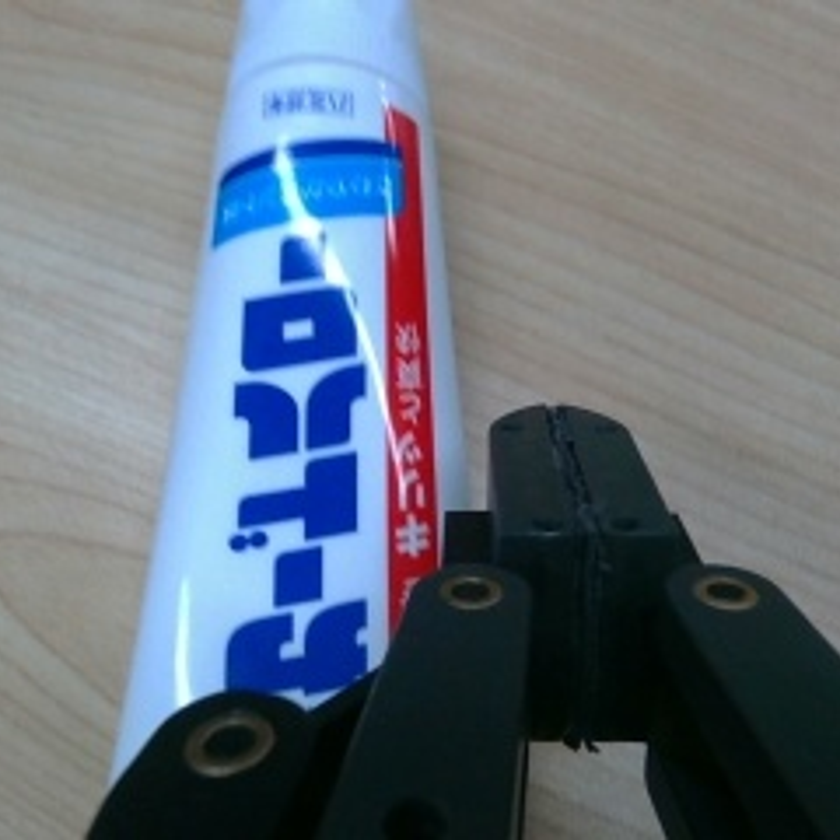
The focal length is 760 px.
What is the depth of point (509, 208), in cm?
16.6
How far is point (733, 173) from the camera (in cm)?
17.4
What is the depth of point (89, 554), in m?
0.131
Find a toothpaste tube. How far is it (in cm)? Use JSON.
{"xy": [316, 439], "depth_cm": 11.1}
